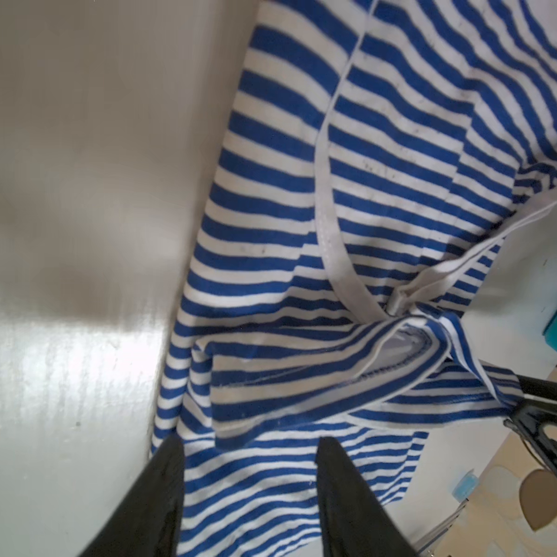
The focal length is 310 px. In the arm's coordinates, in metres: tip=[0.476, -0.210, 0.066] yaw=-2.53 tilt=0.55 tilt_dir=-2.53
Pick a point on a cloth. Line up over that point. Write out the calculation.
Cloth: pixel (417, 119)
Spot straight below the gripper: (208, 384)
Offset right in the picture ≈ 0.097 m
Offset up in the picture ≈ 0.084 m
Picture right, in the arm's axes = (cos(yaw), sin(yaw)) = (cos(-2.53), sin(-2.53)) = (-0.819, -0.574)
Picture up, in the arm's axes = (-sin(yaw), cos(yaw)) = (0.574, -0.819)
Move = offset right · picture right + offset up · picture up = 0.097 · (-0.819, -0.574) + 0.084 · (0.574, -0.819) = (-0.031, -0.124) m
New position = tip + move = (0.476, -0.210) + (-0.031, -0.124) = (0.445, -0.334) m
Length of the move = √((-0.031)² + (-0.124)²) = 0.128 m
Already lined up (within 0.02 m)? 0.128 ≥ 0.02, so no
